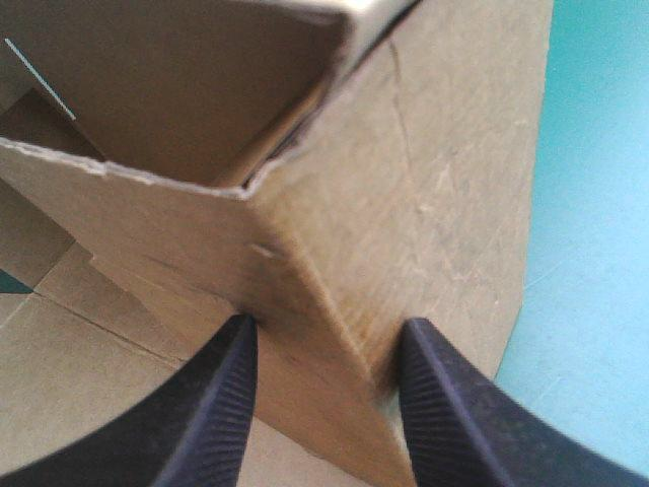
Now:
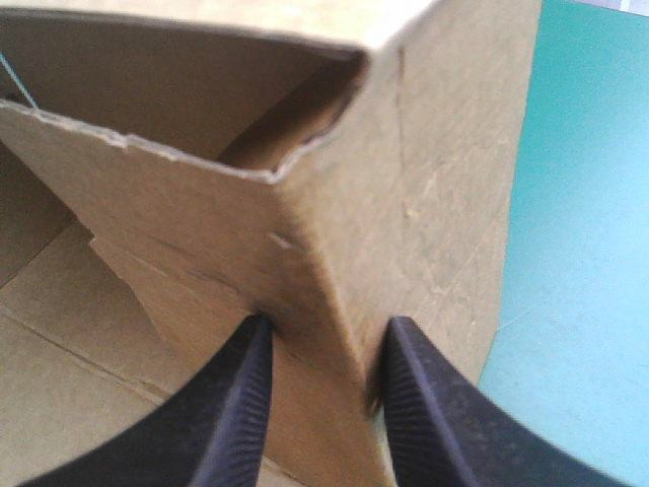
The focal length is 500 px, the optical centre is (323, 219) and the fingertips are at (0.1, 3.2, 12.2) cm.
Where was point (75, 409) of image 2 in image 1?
[119, 385]
